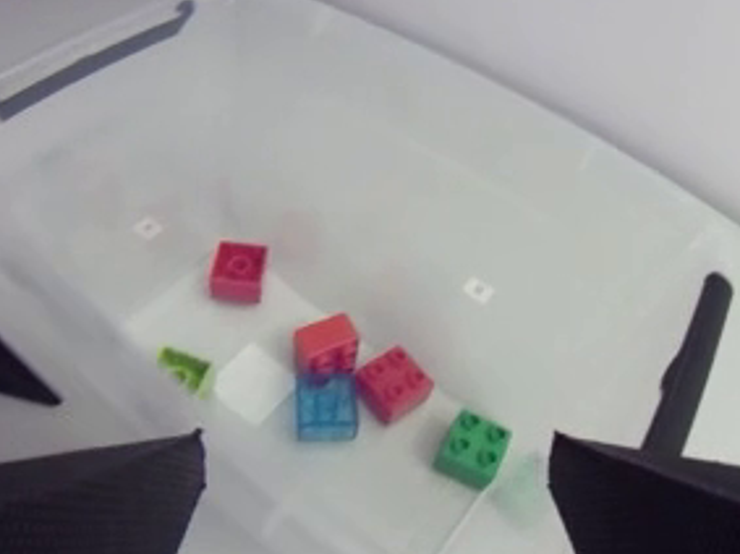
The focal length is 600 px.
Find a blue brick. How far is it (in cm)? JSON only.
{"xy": [322, 390], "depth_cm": 32.0}
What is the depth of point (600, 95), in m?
0.539
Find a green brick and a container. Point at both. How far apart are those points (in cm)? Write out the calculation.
Green brick: pixel (474, 442), depth ≈ 30.5 cm
Container: pixel (241, 118), depth ≈ 32.0 cm
Difference in the image plane ≈ 21.9 cm
Depth difference = 32.0 − 30.5 = 1.5 cm
Straight-line distance = √(difference in the image plane² + depth difference²) = √(21.9² + 1.5²) = 22.0 cm
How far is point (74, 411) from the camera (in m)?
0.300
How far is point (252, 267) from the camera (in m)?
0.362
